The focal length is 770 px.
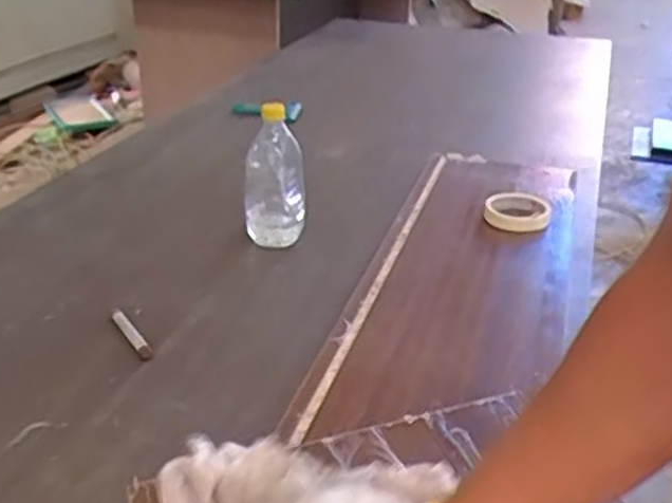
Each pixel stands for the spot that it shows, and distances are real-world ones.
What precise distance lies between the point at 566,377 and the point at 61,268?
69.6cm

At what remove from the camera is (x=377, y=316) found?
882 millimetres

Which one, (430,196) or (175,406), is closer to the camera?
(175,406)

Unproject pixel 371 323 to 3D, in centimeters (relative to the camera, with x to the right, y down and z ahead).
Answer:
(4.0, 8.2, 86.8)

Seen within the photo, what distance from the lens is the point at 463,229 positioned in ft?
3.582

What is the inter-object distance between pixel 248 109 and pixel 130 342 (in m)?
0.886

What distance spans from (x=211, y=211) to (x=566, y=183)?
56.8 cm

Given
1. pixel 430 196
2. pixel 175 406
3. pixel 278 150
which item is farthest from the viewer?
pixel 430 196

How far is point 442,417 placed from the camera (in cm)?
69.4

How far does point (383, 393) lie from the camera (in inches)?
29.69

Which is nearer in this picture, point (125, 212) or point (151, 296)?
point (151, 296)

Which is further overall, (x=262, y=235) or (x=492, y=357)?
(x=262, y=235)

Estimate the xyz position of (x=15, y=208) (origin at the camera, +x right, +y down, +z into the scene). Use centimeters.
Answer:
(-46.4, -6.2, 110.9)

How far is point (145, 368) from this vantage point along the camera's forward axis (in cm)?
80.1

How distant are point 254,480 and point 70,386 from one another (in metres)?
0.279

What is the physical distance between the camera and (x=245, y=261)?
3.369ft

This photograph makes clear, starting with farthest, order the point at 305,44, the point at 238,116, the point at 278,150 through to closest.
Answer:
the point at 305,44, the point at 238,116, the point at 278,150

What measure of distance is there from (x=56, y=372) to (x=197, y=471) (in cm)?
27.2

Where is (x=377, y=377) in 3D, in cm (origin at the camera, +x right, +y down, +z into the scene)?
(4.2, 12.7, 77.5)

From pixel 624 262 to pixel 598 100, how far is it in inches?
32.01

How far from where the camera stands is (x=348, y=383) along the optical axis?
0.765 meters

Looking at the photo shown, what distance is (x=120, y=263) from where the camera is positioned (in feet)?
3.148

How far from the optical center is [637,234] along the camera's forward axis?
8.377 feet
